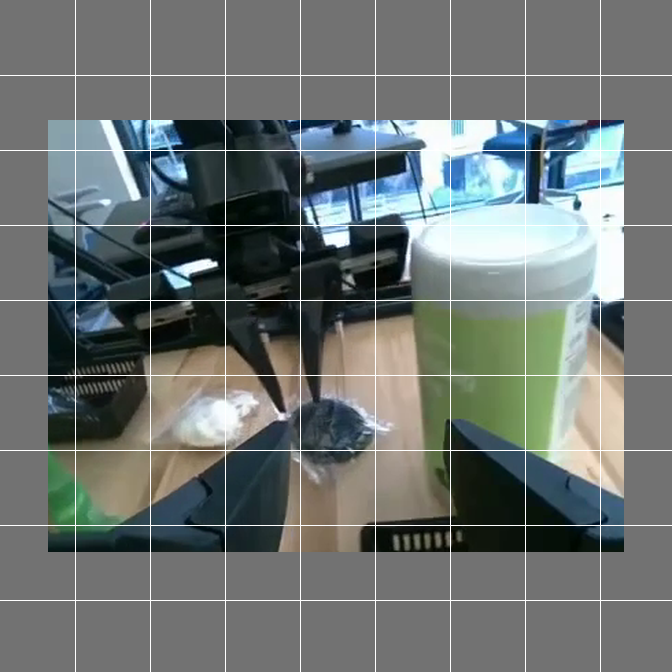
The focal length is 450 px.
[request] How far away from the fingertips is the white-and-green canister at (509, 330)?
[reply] 158 mm.
